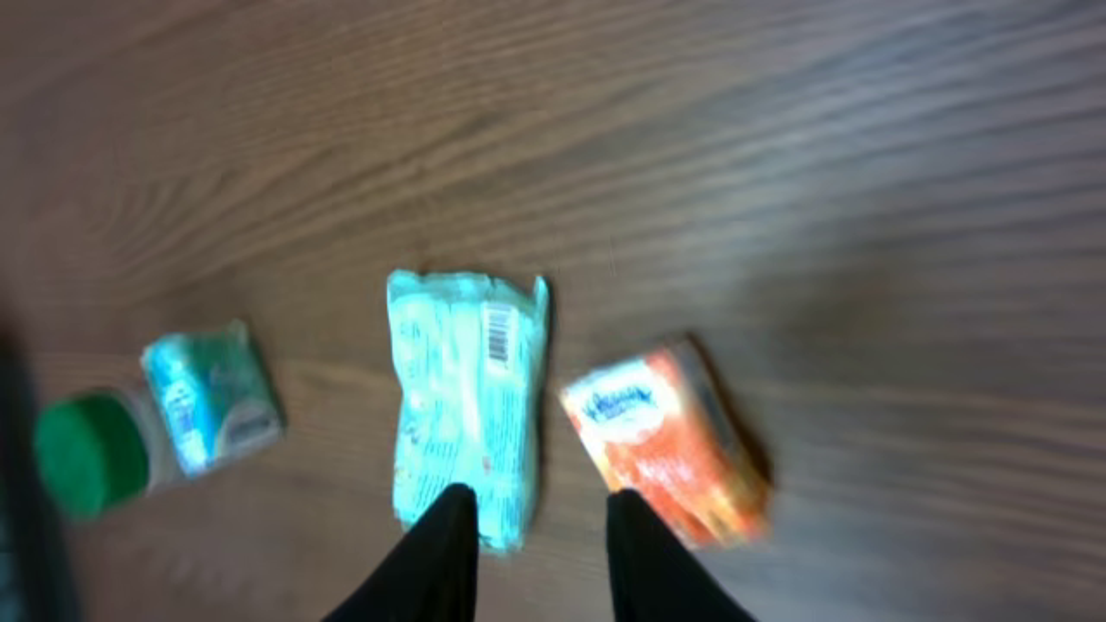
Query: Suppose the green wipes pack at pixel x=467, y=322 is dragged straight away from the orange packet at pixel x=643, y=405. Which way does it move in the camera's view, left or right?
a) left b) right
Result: a) left
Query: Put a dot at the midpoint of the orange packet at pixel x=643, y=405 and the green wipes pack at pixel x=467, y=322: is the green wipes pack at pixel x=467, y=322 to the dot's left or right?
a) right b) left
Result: b) left
